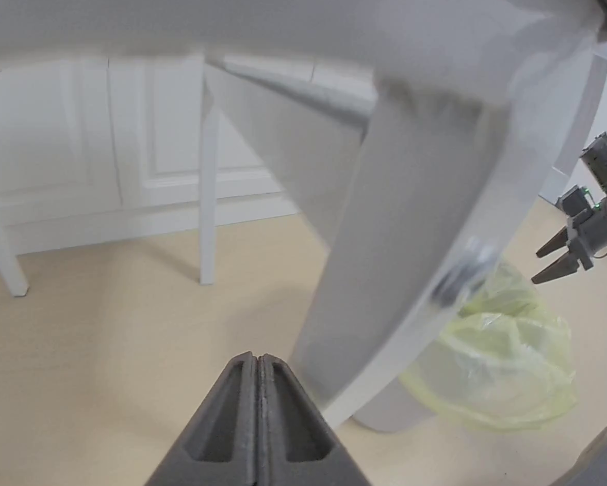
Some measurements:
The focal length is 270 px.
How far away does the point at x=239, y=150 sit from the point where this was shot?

I'd estimate 53.4 centimeters.

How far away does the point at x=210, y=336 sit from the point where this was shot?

I'd estimate 40.5 centimeters.

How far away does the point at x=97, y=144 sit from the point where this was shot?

I'd estimate 36.2 centimeters.

